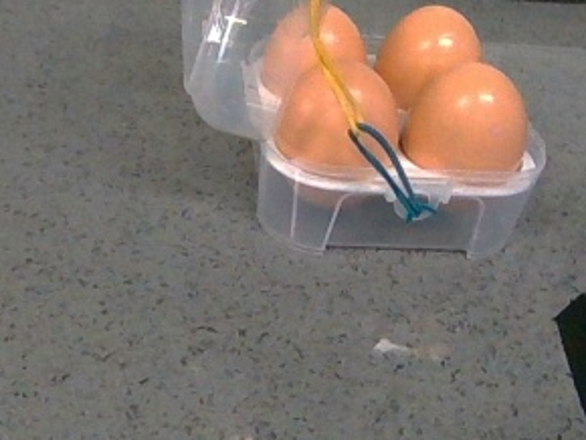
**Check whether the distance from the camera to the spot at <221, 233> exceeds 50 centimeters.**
no

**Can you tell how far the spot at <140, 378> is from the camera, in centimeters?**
23.6 centimeters

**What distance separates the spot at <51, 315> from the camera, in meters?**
0.250 meters

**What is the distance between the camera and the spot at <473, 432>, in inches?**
9.5 inches

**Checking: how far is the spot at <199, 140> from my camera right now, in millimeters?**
342 millimeters

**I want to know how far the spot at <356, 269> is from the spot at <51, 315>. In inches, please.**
4.2 inches

